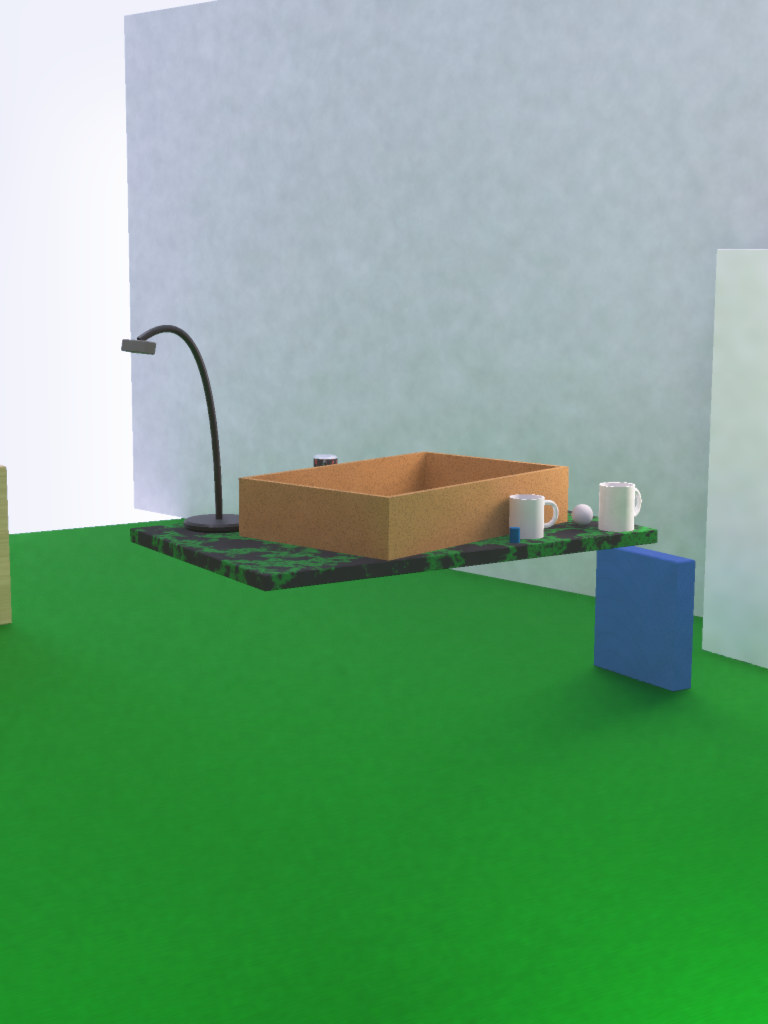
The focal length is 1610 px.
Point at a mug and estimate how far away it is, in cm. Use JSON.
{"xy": [530, 515], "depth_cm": 326.3}
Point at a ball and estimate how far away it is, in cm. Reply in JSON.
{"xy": [582, 514], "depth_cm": 341.5}
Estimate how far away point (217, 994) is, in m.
2.93
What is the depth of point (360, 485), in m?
3.54
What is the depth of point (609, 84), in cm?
603.1
